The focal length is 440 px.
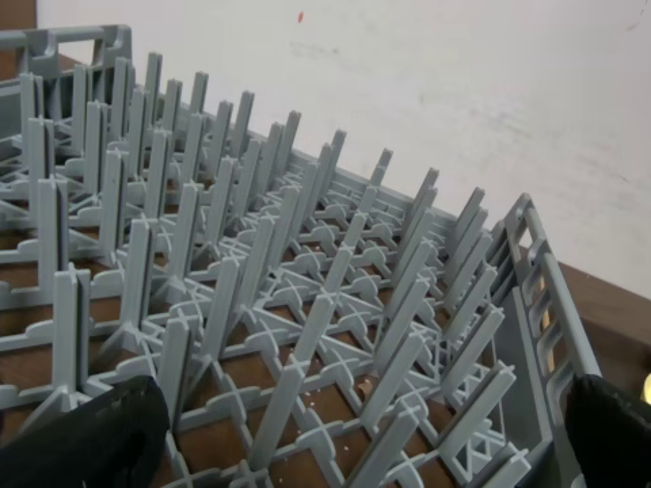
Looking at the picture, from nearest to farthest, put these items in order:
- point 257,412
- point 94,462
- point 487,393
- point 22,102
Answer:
point 94,462 → point 487,393 → point 257,412 → point 22,102

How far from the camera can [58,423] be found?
0.07 metres

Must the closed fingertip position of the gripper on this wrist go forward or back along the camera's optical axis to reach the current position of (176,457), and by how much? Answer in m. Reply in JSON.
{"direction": "forward", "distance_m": 0.124}

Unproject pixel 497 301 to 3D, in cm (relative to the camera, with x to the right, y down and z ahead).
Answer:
(16.9, 5.7, 42.0)

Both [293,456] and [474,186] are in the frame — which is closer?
[293,456]

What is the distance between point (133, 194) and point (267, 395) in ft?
0.72

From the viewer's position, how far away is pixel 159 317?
290mm

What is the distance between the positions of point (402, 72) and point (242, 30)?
0.695 feet

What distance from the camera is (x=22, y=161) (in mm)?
383

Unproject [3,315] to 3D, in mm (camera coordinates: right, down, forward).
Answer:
(-191, 42, 276)

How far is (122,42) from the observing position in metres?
0.50

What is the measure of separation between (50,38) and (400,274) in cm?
38.6

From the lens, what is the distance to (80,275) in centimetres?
20.1

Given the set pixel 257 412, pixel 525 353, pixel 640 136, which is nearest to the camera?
pixel 257 412

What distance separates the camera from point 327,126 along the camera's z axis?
59.7 cm

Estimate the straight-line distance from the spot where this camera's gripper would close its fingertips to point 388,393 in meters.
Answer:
0.17

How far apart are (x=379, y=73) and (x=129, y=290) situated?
0.42 metres

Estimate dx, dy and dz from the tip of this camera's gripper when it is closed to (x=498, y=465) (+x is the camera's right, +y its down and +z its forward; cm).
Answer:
(7.2, 6.7, 9.8)

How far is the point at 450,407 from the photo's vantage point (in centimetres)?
31.0

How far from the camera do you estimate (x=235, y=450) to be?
0.790ft

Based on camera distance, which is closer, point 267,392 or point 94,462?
point 94,462

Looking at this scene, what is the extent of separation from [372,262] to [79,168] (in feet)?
0.90

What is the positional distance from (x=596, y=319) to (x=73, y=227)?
54.1 centimetres

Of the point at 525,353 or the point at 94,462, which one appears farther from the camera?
the point at 525,353

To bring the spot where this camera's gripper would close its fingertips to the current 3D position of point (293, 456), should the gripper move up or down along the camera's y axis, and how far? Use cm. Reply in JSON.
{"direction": "down", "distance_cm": 8.7}

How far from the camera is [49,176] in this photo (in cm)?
31.9

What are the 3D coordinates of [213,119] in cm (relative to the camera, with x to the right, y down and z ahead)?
(-12.3, -13.8, 50.0)
